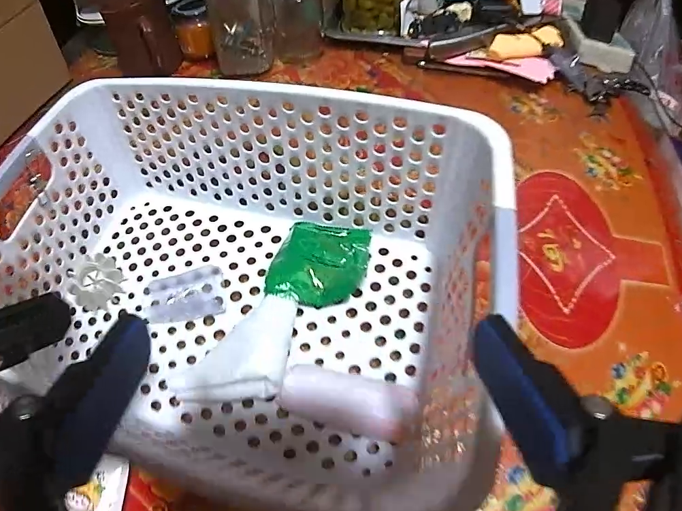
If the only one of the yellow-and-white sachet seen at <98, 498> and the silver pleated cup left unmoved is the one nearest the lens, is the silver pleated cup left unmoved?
No
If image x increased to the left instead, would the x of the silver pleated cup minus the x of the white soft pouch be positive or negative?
Positive
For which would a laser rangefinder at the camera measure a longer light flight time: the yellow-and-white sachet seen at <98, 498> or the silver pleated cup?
The silver pleated cup
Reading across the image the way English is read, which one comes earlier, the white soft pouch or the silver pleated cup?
The silver pleated cup
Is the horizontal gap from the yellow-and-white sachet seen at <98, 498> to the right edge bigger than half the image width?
Yes
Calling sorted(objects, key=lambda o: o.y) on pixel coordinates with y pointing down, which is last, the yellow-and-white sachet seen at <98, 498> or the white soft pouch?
The yellow-and-white sachet
